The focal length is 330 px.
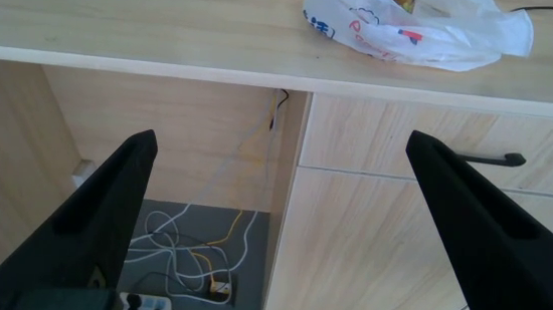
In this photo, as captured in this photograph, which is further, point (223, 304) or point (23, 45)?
point (223, 304)

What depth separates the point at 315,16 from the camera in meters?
0.444

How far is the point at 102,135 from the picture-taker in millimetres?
1084

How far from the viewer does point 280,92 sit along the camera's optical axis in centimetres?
93.1

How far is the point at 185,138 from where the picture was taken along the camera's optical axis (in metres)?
1.080

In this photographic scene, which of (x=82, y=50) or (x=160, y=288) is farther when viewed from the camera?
(x=160, y=288)

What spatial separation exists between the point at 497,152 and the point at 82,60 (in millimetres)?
541

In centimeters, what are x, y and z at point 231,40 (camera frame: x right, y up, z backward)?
(-5.9, 15.3, -43.8)

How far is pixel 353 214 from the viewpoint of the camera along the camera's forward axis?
56.0 cm

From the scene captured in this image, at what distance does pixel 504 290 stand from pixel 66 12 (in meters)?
0.575

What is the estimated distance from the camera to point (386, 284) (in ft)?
2.372

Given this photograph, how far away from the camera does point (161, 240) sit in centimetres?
121.1

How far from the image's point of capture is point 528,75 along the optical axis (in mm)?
441

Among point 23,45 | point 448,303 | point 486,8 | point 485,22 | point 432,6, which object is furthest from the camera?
point 448,303

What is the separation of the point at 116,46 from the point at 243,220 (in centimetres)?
96.8

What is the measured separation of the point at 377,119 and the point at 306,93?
9.6cm

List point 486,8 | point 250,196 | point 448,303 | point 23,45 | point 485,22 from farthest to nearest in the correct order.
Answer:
point 250,196 → point 448,303 → point 486,8 → point 23,45 → point 485,22

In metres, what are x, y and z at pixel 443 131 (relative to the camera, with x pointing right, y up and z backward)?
(0.213, 0.030, -0.432)

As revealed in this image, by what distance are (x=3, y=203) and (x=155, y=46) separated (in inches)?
31.00

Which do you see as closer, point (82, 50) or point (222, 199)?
point (82, 50)

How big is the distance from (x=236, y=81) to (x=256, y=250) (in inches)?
36.63

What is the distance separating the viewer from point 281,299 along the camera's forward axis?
0.811 m

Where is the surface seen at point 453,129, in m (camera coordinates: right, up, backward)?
(0.224, 0.032, -0.428)
